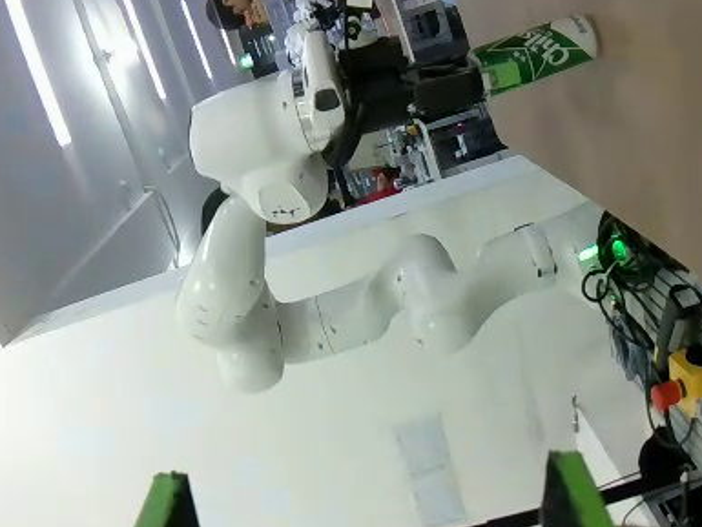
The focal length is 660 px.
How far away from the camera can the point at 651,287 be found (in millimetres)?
935

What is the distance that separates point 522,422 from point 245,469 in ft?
3.437

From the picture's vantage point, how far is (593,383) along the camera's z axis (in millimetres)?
2345

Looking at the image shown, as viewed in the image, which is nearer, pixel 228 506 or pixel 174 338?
pixel 174 338

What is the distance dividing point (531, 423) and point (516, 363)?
0.280 metres

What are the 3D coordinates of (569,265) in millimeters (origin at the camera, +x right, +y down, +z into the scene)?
(358, 3, 1042)

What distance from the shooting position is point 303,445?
233.0 centimetres

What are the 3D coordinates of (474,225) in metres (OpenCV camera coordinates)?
(0.389, -0.120, 2.046)

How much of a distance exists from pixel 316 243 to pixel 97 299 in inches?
34.01

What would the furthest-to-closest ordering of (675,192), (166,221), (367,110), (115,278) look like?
(166,221), (115,278), (367,110), (675,192)

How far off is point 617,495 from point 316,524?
1.881 metres

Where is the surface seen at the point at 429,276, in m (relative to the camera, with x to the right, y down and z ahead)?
(0.126, 0.020, 1.053)

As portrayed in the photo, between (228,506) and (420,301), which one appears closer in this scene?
(420,301)

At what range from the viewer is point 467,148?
11.853 feet

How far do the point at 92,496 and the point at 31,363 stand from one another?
2.014ft

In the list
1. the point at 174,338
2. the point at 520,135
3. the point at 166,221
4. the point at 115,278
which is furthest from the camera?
the point at 166,221

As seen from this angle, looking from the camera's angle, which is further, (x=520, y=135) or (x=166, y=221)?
(x=166, y=221)

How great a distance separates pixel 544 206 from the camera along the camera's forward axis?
2044mm

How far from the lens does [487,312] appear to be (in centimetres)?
106.6

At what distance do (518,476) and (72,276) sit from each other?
2.102 m

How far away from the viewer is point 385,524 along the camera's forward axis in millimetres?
2484

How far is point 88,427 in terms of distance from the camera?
2.263 m

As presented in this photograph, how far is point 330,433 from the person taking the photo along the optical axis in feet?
7.606
